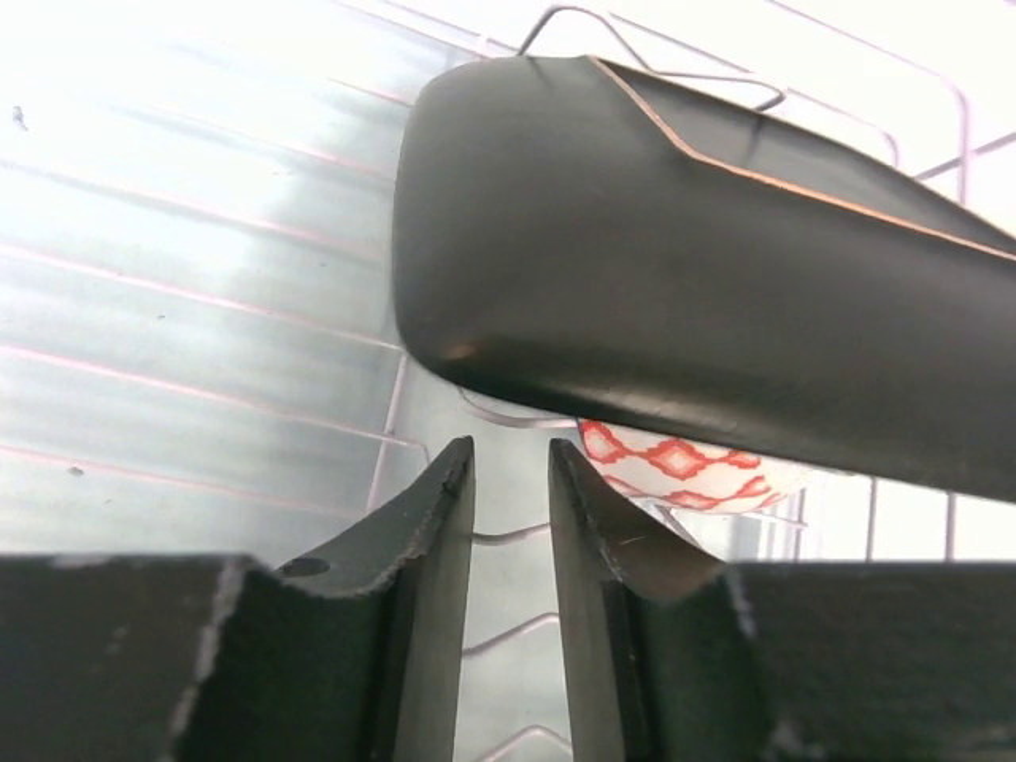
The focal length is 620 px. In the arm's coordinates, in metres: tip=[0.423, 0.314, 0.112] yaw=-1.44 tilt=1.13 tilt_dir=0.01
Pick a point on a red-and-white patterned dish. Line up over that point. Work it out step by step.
Red-and-white patterned dish: pixel (683, 464)
Where the gripper would land: (514, 459)
Offset right in the image ≈ 0.038 m
Offset up in the image ≈ -0.001 m
Image right, in the arm's axes = (cos(yaw), sin(yaw)) = (cos(-1.44), sin(-1.44)) = (0.130, -0.991)
Image up, in the arm's axes = (-sin(yaw), cos(yaw)) = (0.991, 0.130)
Move = offset right × image right + offset up × image up = 0.038 × (0.130, -0.991) + (-0.001) × (0.991, 0.130) = (0.004, -0.038) m
Goal = tip + move = (0.423, 0.314) + (0.004, -0.038) = (0.427, 0.276) m
Length of the move = √(0.004² + (-0.038)²) = 0.038 m
Already lined up (within 0.02 m)? 0.038 ≥ 0.02, so no
